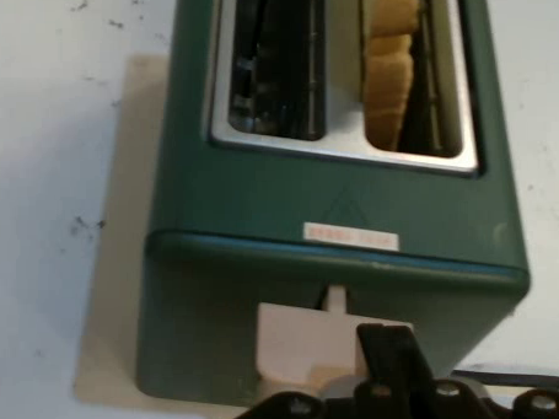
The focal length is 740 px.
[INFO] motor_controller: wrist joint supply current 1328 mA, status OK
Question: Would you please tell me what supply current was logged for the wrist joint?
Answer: The logged supply current was 1328 mA.

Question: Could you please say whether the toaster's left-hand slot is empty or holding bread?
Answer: It looks empty.

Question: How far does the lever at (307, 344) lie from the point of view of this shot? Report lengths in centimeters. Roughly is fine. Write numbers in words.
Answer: twenty-three centimetres

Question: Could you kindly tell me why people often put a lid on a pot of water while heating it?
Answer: A lid keeps heat in, so the water boils sooner.

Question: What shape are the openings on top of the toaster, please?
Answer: They are long rectangles with rounded corners.

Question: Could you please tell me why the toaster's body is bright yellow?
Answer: The toaster's body is actually dark green, not bright yellow.

